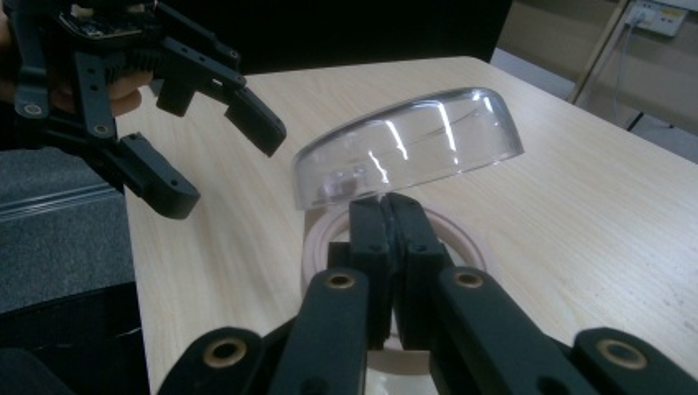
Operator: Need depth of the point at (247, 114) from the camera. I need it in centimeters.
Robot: 22.6 centimeters
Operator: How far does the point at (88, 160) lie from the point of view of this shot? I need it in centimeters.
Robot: 15.5 centimeters
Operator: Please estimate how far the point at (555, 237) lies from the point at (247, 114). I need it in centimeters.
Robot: 26.3 centimeters
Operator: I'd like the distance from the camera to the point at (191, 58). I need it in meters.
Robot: 0.206 meters
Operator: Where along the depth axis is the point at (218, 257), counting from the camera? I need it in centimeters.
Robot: 25.0 centimeters
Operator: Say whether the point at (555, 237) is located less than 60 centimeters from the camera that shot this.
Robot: Yep
